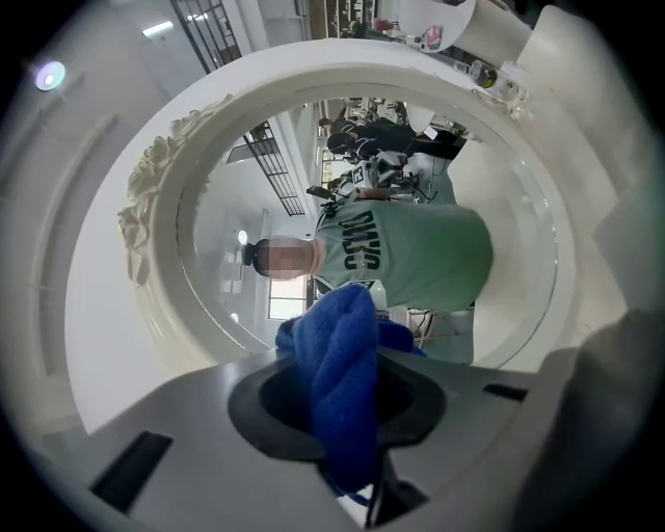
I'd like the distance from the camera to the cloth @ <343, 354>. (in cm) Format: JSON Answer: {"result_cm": 7.3}
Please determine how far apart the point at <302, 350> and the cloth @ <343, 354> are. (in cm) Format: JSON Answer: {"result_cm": 2.4}
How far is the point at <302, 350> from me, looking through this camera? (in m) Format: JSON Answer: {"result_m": 0.082}
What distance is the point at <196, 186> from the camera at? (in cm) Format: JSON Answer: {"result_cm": 16.7}
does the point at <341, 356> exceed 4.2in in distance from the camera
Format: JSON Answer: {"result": false}
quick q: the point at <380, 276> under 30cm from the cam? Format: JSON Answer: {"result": false}
